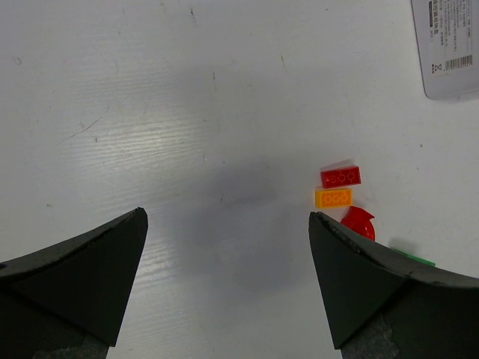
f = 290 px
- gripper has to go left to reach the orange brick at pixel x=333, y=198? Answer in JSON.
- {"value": false}
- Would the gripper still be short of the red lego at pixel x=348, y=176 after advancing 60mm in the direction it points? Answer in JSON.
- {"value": true}
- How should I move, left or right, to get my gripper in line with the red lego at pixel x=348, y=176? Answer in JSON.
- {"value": "right"}
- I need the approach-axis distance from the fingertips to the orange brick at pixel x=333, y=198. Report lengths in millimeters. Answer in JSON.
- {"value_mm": 79}
